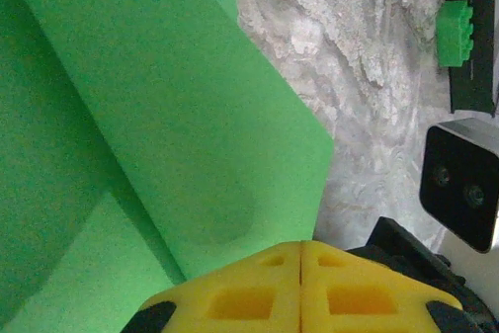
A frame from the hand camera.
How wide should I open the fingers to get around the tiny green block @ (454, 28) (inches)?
1.2
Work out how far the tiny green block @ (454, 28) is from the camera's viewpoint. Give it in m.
0.321
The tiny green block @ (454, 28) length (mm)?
56
